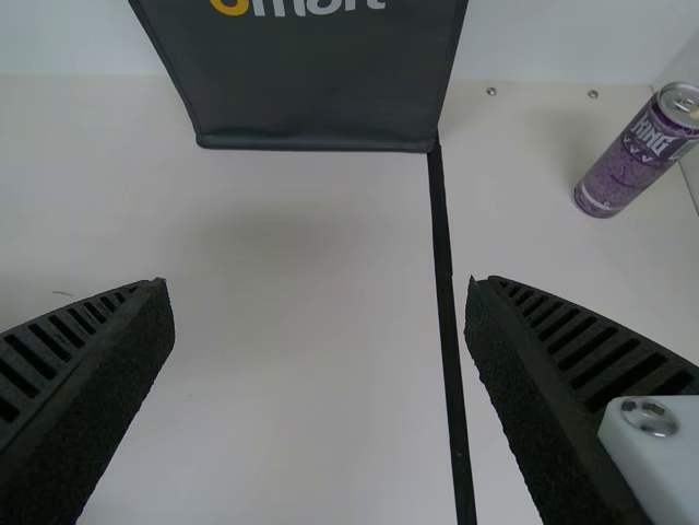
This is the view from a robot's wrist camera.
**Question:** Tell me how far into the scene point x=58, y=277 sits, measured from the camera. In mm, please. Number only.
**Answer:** 462

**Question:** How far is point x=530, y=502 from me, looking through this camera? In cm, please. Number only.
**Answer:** 37.8

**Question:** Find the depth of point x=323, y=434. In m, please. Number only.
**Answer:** 0.400

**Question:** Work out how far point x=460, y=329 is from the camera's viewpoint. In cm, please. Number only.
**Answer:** 44.3

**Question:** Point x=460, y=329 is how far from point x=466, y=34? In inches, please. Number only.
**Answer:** 14.3

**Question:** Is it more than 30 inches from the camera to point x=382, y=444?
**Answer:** no

